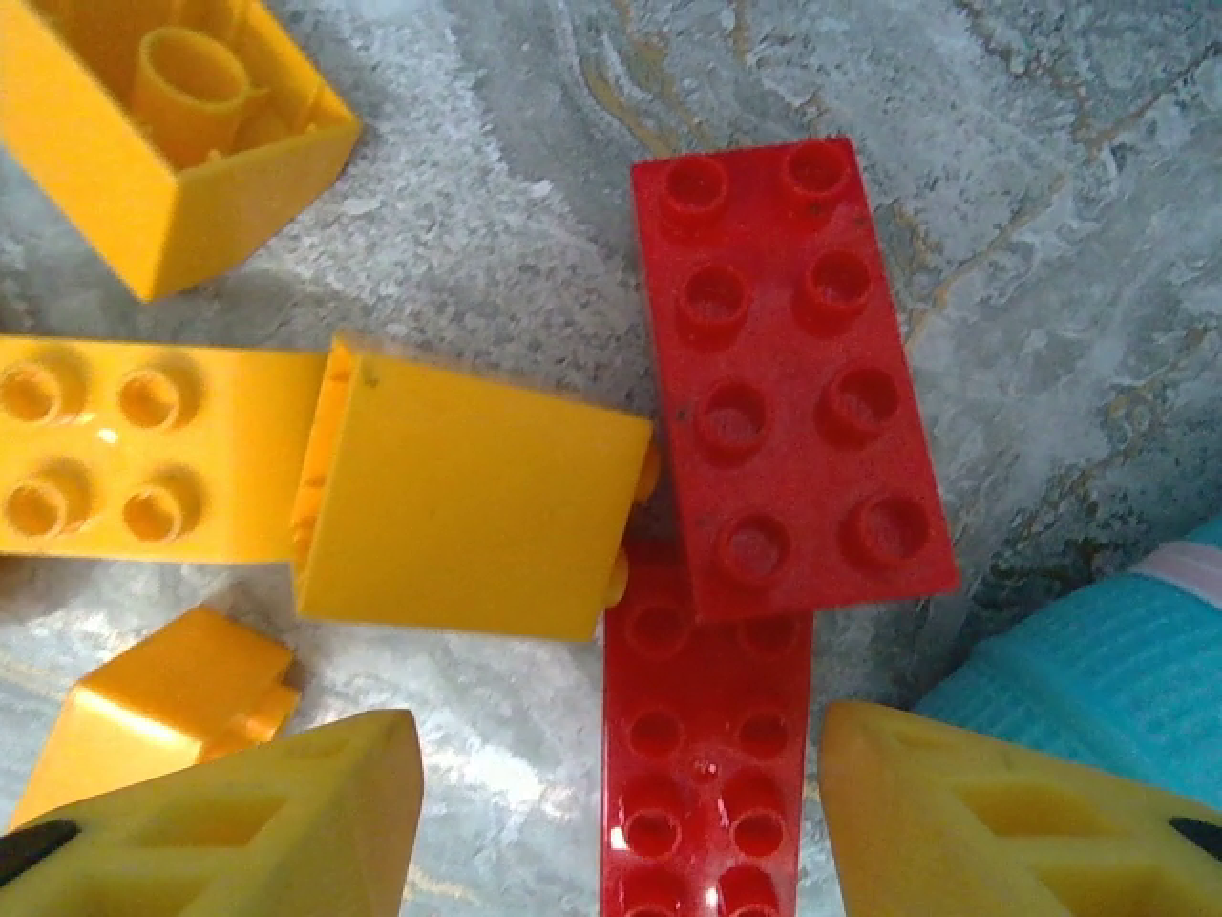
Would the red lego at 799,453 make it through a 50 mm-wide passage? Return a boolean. true
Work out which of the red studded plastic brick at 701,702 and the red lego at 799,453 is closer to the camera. red lego
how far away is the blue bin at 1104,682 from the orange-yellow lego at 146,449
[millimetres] 138
